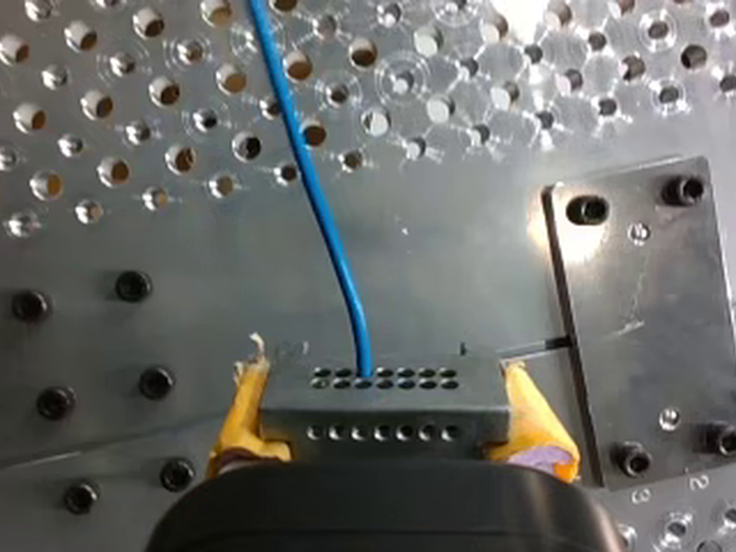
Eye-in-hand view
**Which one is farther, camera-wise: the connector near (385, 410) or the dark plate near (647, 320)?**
When the connector near (385, 410) and the dark plate near (647, 320) are compared by camera distance, the farther is the dark plate.

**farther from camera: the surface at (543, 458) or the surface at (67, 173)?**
Comparing the surface at (67, 173) and the surface at (543, 458), the more distant object is the surface at (67, 173).

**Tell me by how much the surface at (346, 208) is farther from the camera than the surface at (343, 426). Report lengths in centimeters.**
The difference in camera distance, the surface at (346, 208) minus the surface at (343, 426), is 10.5cm.

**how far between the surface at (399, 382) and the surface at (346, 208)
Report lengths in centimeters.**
The Euclidean distance from the surface at (399, 382) to the surface at (346, 208) measures 10.7cm.

